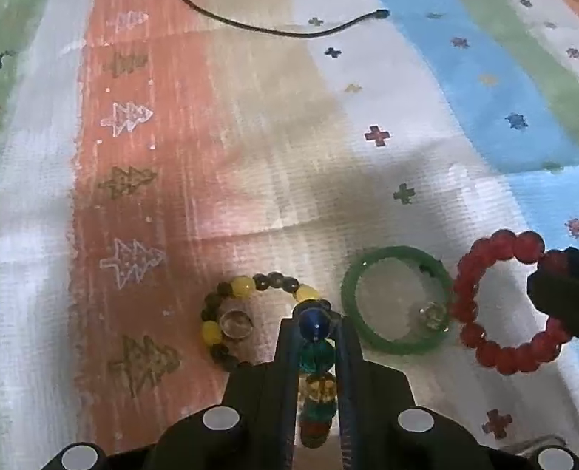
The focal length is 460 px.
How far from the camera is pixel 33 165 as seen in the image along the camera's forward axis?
0.30m

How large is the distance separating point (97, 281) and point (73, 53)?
24.2 centimetres

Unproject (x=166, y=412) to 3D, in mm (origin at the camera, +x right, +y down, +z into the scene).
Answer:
(-68, 96, 228)

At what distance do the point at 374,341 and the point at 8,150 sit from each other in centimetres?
30.9

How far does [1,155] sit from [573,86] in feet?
1.86

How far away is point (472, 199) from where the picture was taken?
0.32 metres

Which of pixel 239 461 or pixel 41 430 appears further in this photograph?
pixel 41 430

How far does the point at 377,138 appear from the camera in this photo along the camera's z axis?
34.3 centimetres

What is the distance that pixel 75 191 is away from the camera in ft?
0.97

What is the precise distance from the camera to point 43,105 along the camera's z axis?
1.107ft

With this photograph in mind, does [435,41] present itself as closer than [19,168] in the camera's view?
No

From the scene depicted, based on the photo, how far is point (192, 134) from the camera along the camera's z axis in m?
0.33

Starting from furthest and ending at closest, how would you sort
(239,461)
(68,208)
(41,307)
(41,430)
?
(68,208)
(41,307)
(41,430)
(239,461)

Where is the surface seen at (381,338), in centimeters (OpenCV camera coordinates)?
(5.5, 6.3, 26.5)

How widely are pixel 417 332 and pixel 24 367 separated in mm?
241

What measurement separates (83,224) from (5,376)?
114 millimetres

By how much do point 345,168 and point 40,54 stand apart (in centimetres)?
31.6

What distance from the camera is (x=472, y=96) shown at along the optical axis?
38.1 cm

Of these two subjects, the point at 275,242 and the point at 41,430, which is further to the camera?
the point at 275,242

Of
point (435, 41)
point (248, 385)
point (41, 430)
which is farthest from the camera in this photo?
point (435, 41)

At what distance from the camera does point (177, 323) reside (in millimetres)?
259

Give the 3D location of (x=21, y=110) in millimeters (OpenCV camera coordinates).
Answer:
(-233, -105, 333)

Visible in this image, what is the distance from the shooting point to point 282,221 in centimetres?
30.1
